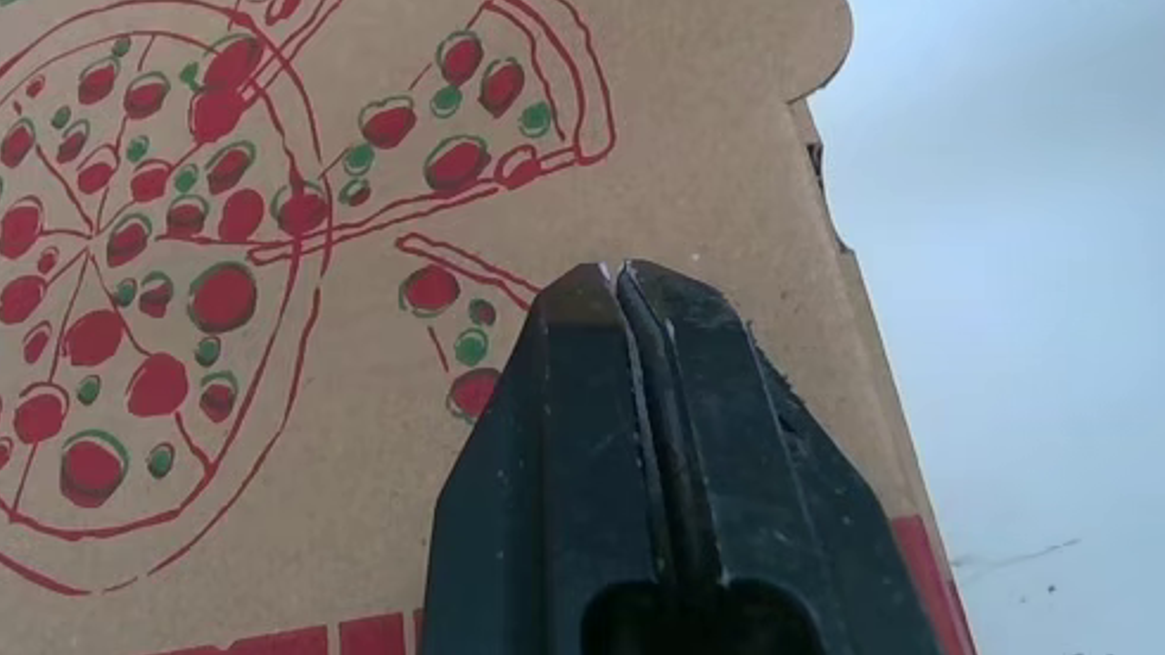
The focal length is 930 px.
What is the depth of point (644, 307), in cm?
8.1
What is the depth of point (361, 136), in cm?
12.7
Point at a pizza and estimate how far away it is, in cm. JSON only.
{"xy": [112, 352], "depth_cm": 12.9}
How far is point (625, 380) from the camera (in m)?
0.072
